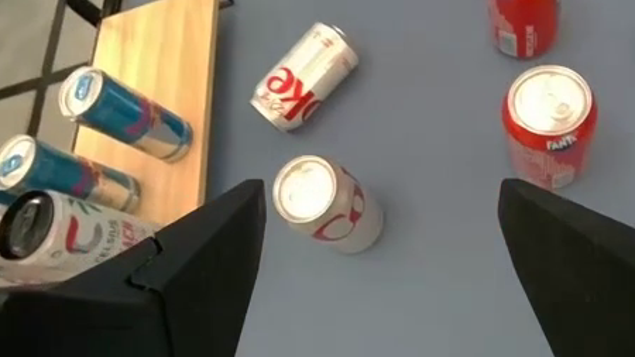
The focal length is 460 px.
If the right side of the image is trimmed away right up to the gripper, is the blue slim can at column 105, row 106 removed?
Options: no | yes
no
Does moving the blue slim can at column 105, row 106 leftward, as the camera sees it, eat into the gap between it and the toppled Diet Coke can at column 305, row 75?
Options: no | yes
no
Which would a vertical shutter slit moving right-to-left across the frame expose last, the blue-tab can at column 33, row 167 or the toppled Diet Coke can at column 305, row 75?
Options: the toppled Diet Coke can | the blue-tab can
the blue-tab can
Which vertical edge of the picture, left or right, is furthest from the blue-tab can at column 33, row 167?
Options: left | right
right
